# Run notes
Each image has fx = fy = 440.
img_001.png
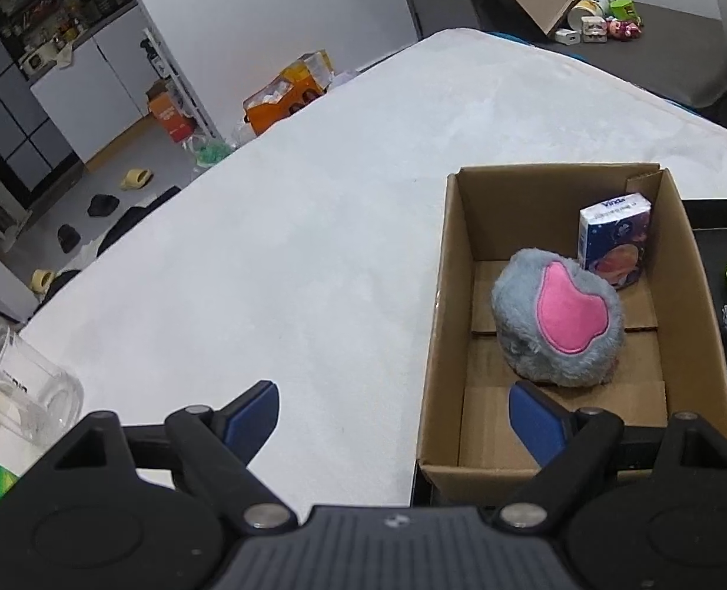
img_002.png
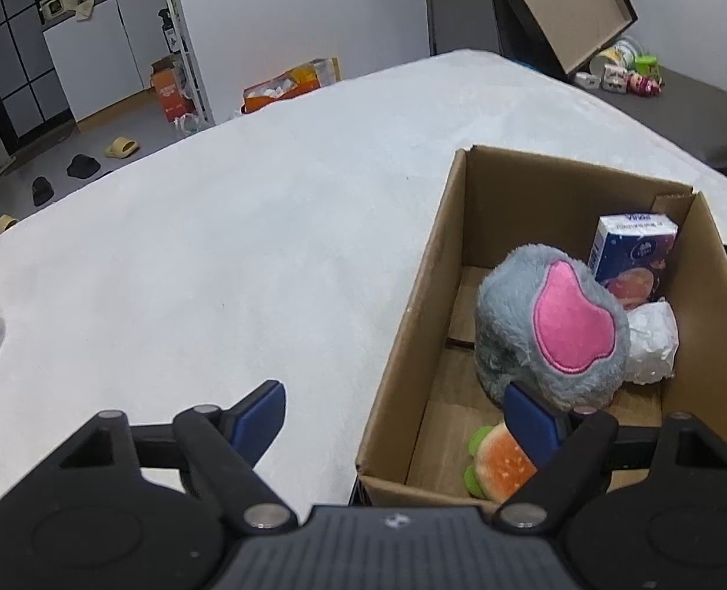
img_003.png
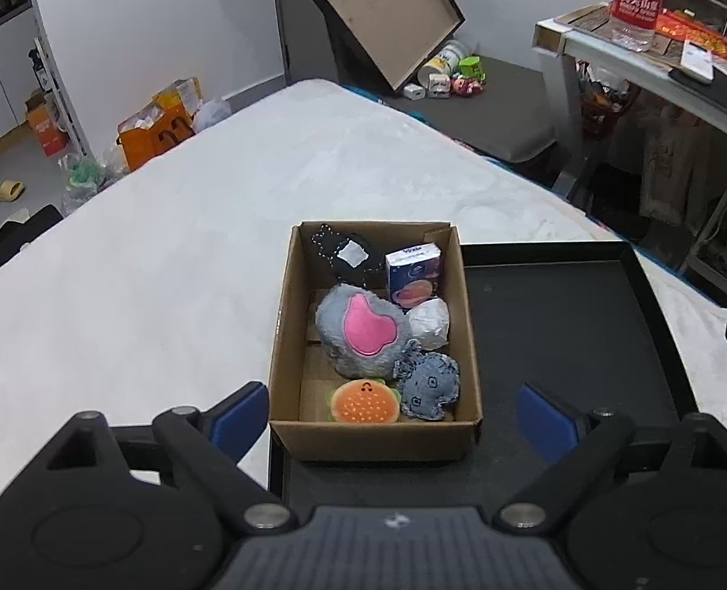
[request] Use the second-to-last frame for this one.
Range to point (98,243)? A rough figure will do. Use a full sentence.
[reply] In camera coordinates, point (98,243) has a depth of 17 inches.
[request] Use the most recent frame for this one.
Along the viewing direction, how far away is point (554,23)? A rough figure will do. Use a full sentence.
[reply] The camera is separated from point (554,23) by 17 inches.
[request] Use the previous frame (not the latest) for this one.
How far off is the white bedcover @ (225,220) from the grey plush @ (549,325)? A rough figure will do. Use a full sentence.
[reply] Taking depth into account, the grey plush @ (549,325) and the white bedcover @ (225,220) are 13 inches apart.
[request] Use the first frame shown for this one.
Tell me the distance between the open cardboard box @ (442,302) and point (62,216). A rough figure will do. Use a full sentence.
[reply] A string stretched from the open cardboard box @ (442,302) to point (62,216) would measure 100 inches.
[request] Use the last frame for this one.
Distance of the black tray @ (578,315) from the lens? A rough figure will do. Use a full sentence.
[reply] The camera sees the black tray @ (578,315) at a depth of 17 inches.
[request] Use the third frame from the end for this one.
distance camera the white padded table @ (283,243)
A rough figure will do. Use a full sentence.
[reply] Relative to the camera, the white padded table @ (283,243) sits at a depth of 19 inches.
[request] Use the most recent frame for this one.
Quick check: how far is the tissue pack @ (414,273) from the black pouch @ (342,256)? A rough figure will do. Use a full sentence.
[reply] The Euclidean distance from the tissue pack @ (414,273) to the black pouch @ (342,256) measures 3 inches.
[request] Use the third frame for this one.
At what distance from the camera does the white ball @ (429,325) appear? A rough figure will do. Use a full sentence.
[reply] From the lens, the white ball @ (429,325) is about 15 inches away.
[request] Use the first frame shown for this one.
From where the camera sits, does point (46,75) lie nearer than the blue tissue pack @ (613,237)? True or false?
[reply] false
